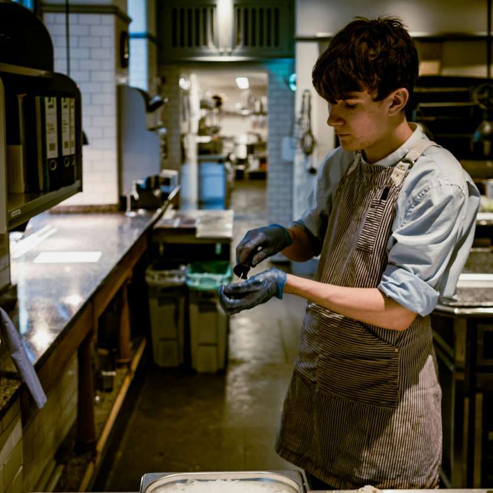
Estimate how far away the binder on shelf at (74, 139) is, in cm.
381.2
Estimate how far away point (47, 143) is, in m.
3.33
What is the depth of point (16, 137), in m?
3.10
